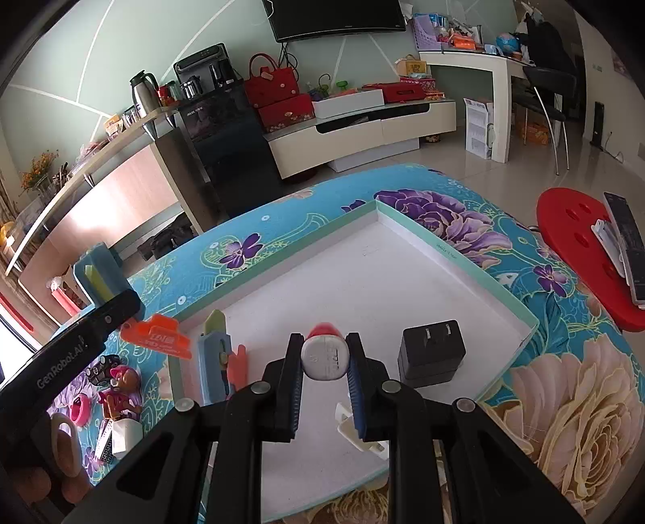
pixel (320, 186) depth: 39.6 centimetres
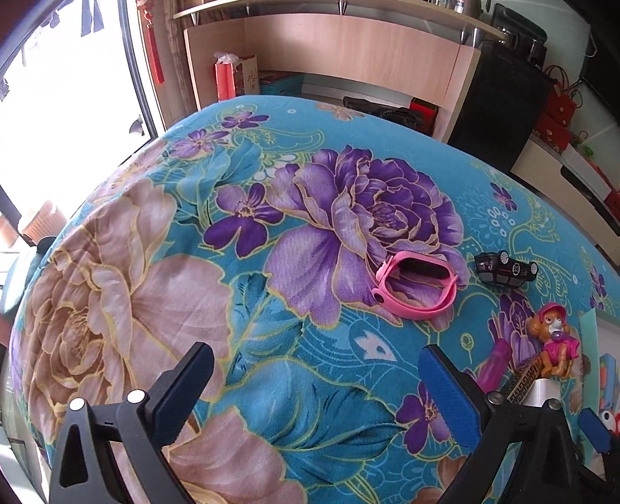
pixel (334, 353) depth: 14.3 centimetres
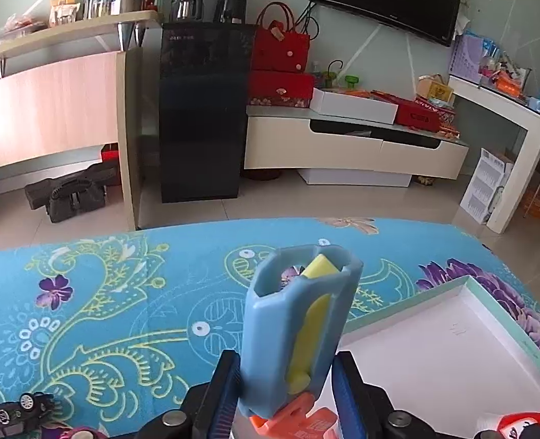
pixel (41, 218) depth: 105.5 centimetres
